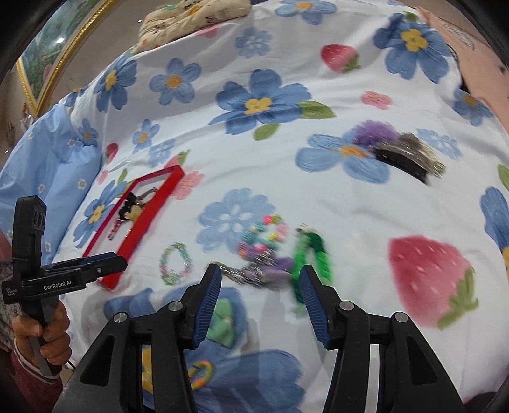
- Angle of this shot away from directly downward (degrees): 45
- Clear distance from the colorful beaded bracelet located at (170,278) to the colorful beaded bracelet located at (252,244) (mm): 63
